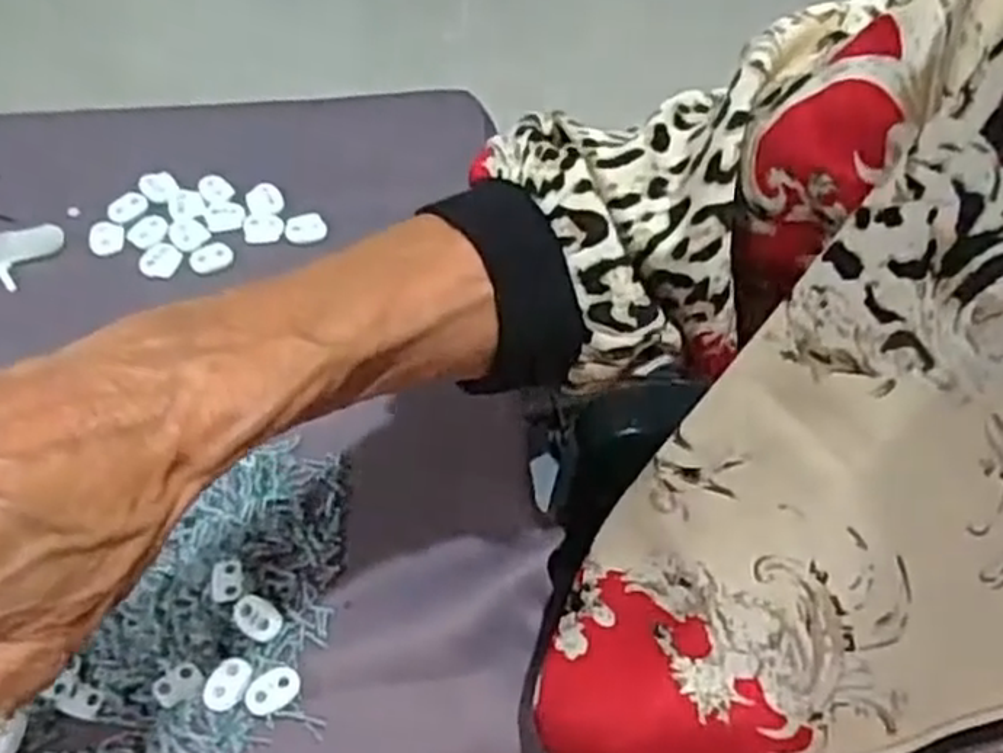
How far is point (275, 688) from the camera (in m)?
0.398
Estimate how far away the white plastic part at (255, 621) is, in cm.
41.6
